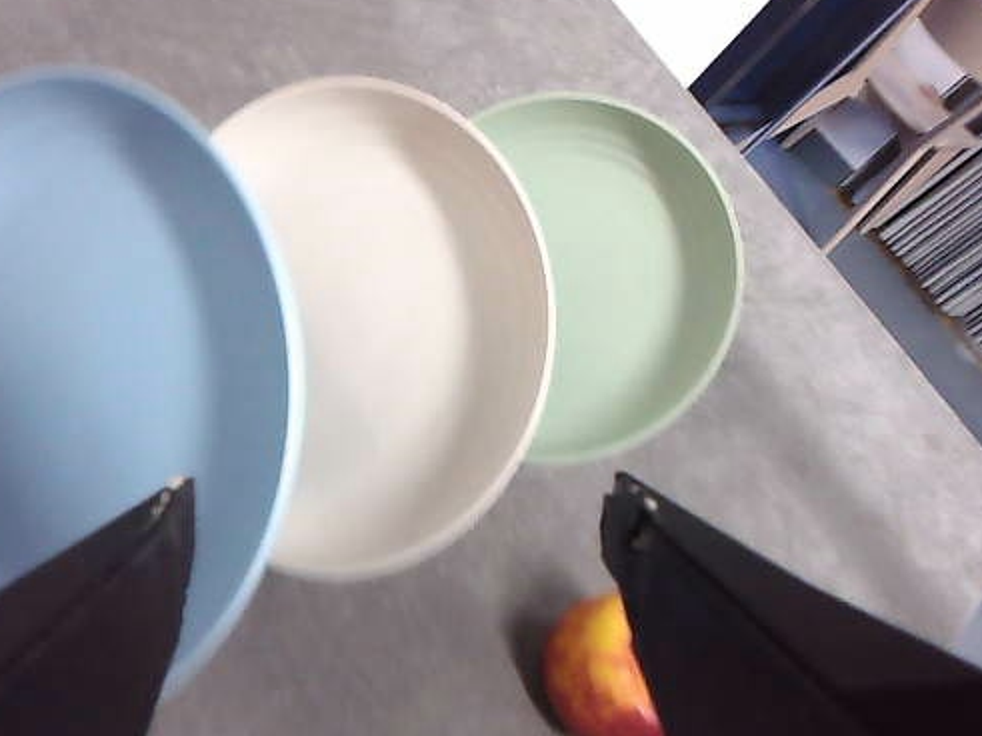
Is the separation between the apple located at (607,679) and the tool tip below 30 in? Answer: yes
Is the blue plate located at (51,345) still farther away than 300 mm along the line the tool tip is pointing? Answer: no
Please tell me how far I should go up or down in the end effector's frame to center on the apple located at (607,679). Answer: down 8.4 in
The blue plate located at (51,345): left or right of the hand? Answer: left
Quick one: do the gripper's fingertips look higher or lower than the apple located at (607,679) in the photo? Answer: higher
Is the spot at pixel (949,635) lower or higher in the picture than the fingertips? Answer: lower
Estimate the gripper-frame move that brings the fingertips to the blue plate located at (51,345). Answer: left 4.8 in; down 1.8 in; forward 6.9 in
